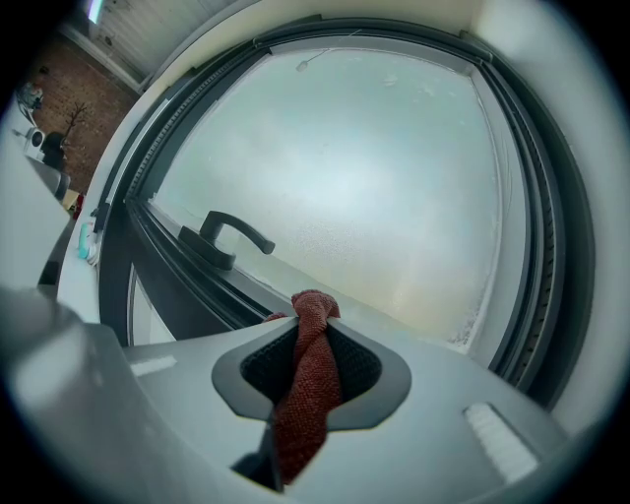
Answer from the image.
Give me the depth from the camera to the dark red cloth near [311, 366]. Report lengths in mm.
79 millimetres
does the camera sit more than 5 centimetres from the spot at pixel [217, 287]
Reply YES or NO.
YES
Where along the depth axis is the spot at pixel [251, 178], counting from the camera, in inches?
8.6 inches
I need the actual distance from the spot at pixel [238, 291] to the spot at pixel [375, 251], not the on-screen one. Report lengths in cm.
15.3 centimetres
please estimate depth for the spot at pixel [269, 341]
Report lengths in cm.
6.8 centimetres
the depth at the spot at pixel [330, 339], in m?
0.088 metres
